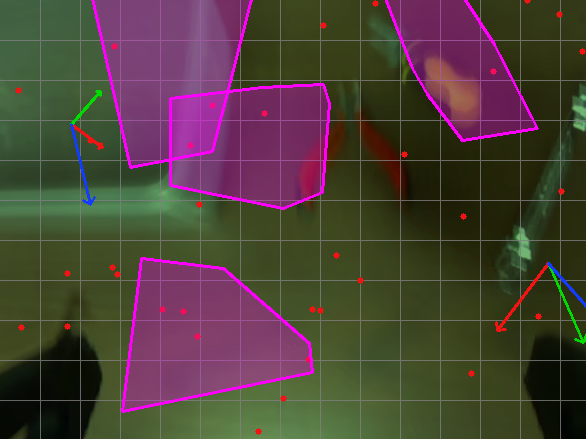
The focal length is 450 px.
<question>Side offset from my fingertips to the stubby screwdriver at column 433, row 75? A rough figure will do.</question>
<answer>9 cm to the right</answer>
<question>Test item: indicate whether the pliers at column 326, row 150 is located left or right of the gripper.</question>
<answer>right</answer>
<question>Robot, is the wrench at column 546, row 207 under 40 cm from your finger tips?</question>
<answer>yes</answer>
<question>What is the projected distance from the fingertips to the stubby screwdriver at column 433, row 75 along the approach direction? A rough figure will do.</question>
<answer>about 27 cm</answer>
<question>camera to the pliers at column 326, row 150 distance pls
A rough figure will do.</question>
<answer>about 35 cm</answer>
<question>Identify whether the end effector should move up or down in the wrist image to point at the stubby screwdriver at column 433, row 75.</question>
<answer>up</answer>
